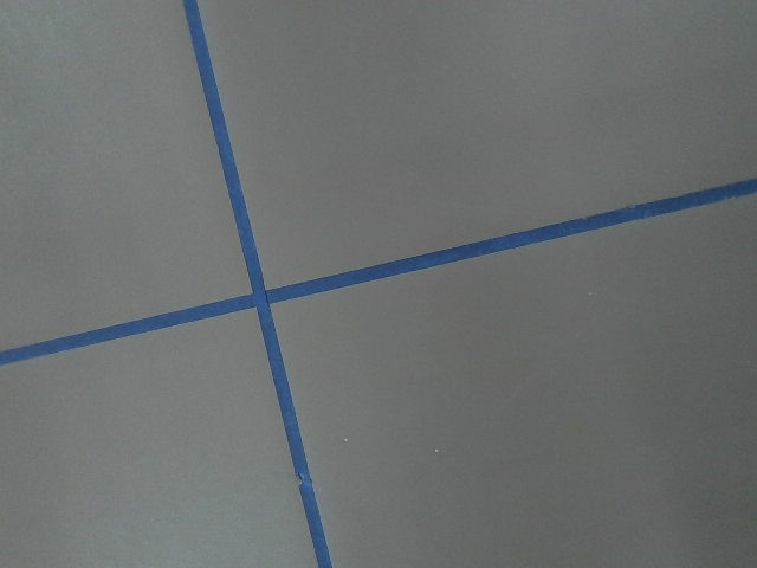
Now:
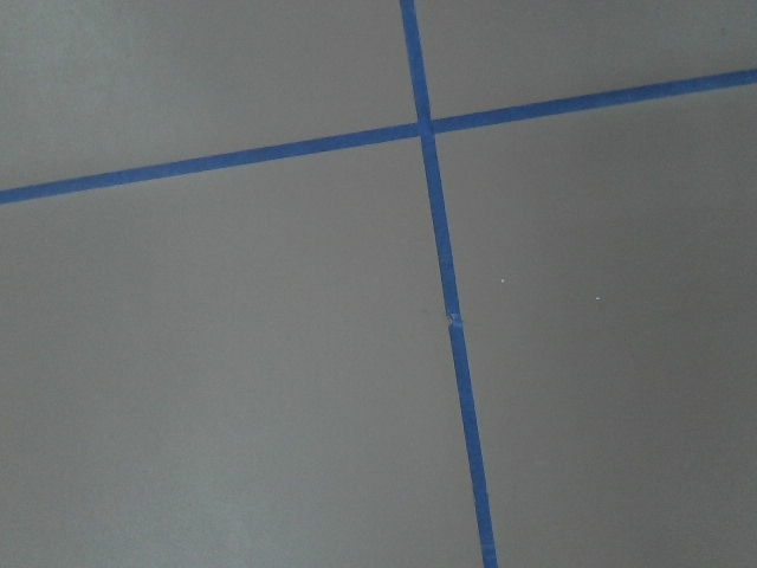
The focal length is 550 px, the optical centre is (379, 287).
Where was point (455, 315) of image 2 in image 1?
[305, 475]
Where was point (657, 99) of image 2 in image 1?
[477, 259]
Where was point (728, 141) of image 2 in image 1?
[548, 294]
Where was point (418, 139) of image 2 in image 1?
[254, 310]
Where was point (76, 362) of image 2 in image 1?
out of view
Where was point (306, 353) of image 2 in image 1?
[167, 519]
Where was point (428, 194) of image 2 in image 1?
[269, 361]
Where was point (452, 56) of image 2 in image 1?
[279, 229]
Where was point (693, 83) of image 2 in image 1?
[510, 241]
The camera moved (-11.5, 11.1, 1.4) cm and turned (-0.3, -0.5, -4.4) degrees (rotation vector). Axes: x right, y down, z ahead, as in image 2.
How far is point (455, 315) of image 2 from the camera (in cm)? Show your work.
Match in image 1: (305, 475)
Lens distortion: small
Without the rotation = (305, 475) rotated by (0.3, 0.5, 4.4) degrees = (296, 466)
Shift in x = 296 - 455 = -159 px
Pixels from centre = 296 - 379 = -83 px
Depth = (focal length × move right - pixels from centre × move ahead) / shift = (550 × (-11.5) - (-83) × 1.4) / (-159) = (-6325 - (-116.2)) / (-159) = -6208.8 / (-159) = 39.0 cm
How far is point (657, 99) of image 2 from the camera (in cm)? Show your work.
Match in image 1: (477, 259)
Lens distortion: small
Without the rotation = (477, 259) rotated by (0.3, 0.5, 4.4) degrees = (484, 264)
Shift in x = 484 - 657 = -173 px
Pixels from centre = 484 - 379 = 105 px
Depth = (focal length × move right - pixels from centre × move ahead) / shift = (550 × (-11.5) - 105 × 1.4) / (-173) = (-6325 - 147) / (-173) = -6472 / (-173) = 37.4 cm
